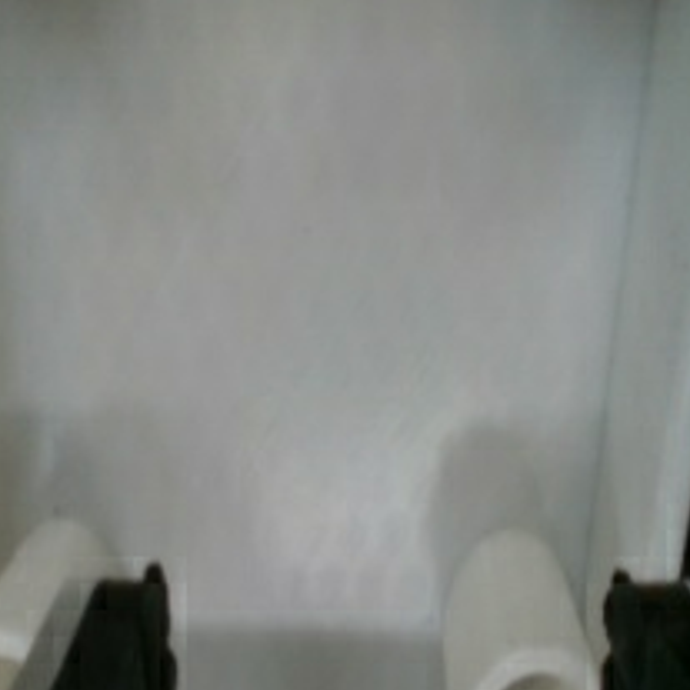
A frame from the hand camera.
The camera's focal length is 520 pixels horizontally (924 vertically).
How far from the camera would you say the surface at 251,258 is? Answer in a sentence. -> The depth is 14.4 cm.
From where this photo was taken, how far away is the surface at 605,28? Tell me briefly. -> 13.1 cm from the camera.
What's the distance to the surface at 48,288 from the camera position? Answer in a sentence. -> The depth is 14.6 cm.
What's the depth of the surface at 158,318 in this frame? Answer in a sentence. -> I'd estimate 14.7 cm.
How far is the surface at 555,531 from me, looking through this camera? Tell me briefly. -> About 15.8 cm from the camera.
